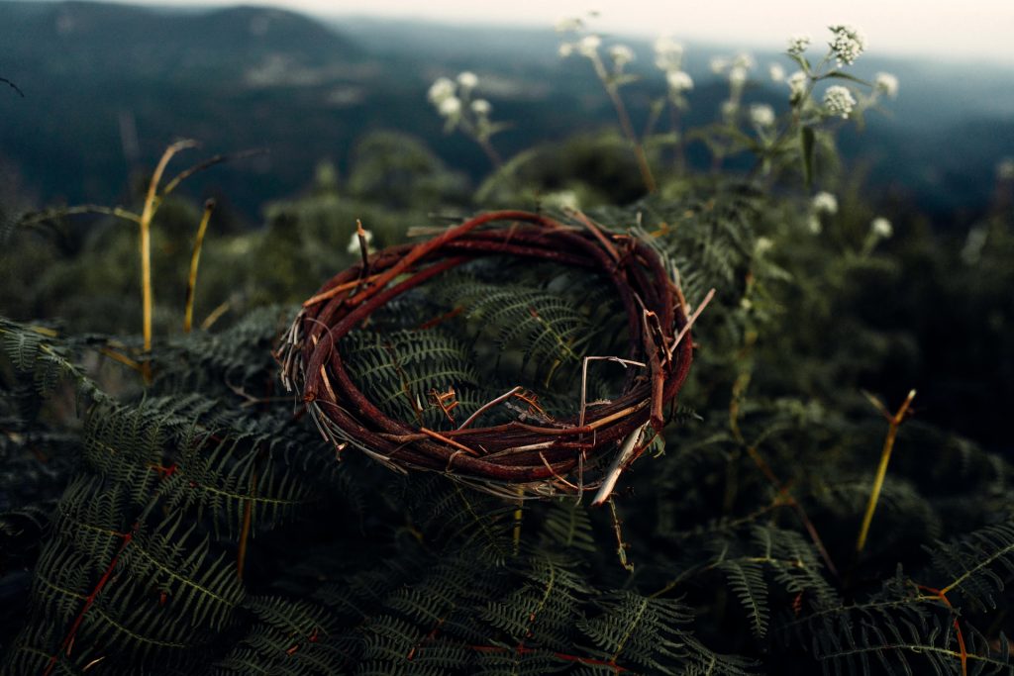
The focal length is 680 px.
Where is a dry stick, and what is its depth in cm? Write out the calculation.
Pixel: (146, 242)
Opposite edges: (144, 378), (170, 144)
Size in the image = √((170 − 144)² + (378 − 144)²) = 235 px
Physical size ≈ 19.3 cm
Depth = focal length × physical size / size in the image = 680 × 19.3 / 235 = 55.8 cm
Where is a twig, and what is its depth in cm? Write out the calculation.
Pixel: (882, 465)
Opposite edges: (858, 554), (911, 390)
Size in the image = √((911 − 858)² + (554 − 390)²) = 172 px
Physical size ≈ 12.1 cm
Depth = focal length × physical size / size in the image = 680 × 12.1 / 172 = 47.8 cm
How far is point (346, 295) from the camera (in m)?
0.465
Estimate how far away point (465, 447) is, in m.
0.349
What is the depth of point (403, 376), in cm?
42.8
